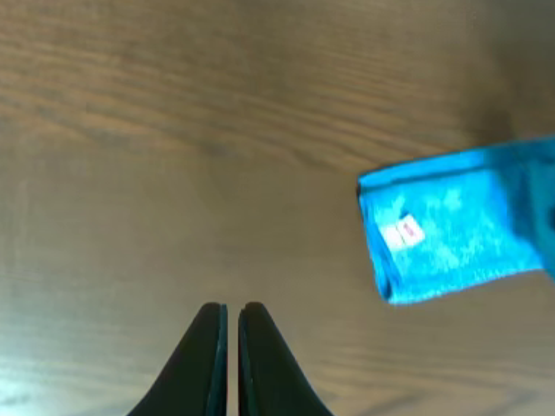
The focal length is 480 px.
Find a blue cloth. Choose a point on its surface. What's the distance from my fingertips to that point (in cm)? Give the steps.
Where the fingertips would meet: at (225, 325), depth ≈ 9.5 cm
Blue cloth: at (471, 196), depth ≈ 41.8 cm
Ahead = object depth - fingertip depth = 41.8 - 9.5 = 32.3 cm
Right of the fingertips ≈ 21.4 cm
Down from the fingertips ≈ 0.0 cm
Distance = √(ahead² + right² + down²) = √(32.3² + 21.4² + 0.0²) = 38.7 cm
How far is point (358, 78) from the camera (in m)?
0.432
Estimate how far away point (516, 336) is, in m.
0.430
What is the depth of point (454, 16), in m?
0.475
